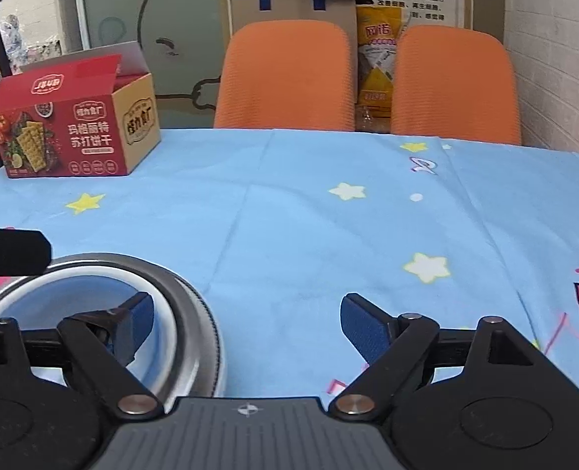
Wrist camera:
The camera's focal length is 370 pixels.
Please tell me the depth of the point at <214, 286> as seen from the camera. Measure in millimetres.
274 mm.
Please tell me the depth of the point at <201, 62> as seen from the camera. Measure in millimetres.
1402 mm.
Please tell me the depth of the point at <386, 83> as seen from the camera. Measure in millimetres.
1165 mm.
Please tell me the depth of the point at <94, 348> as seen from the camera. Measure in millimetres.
71 mm.
